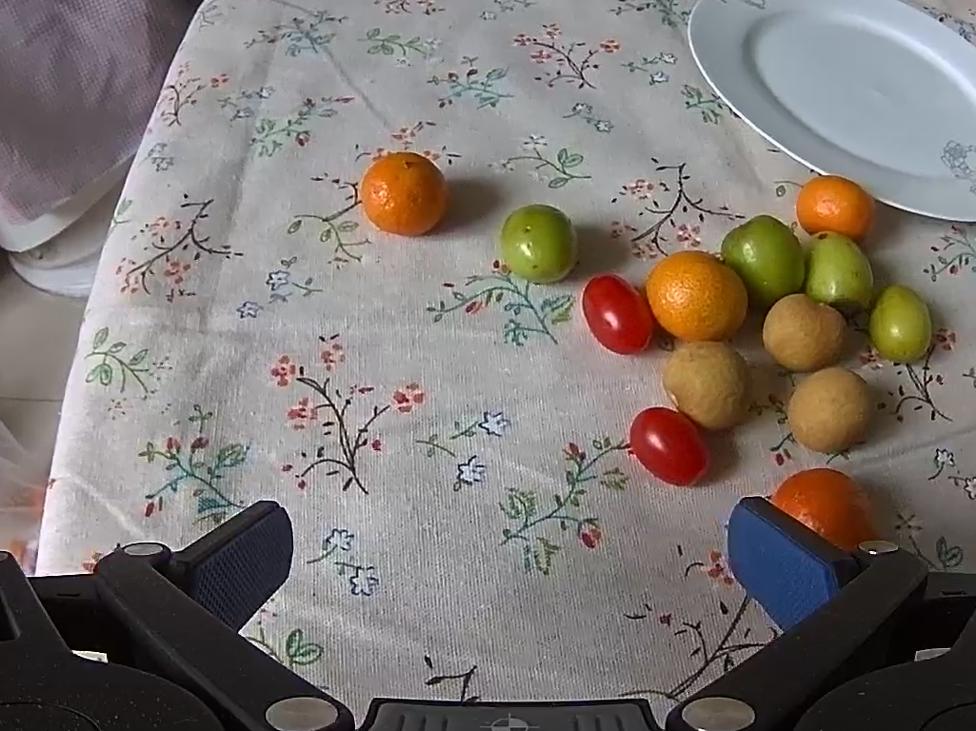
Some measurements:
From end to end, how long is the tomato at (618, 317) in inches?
1.2 inches
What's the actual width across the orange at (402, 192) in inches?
1.3 inches
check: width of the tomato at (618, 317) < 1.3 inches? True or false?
True
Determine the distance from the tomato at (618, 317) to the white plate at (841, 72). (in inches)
8.3 inches
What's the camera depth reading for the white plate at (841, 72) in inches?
12.8 inches
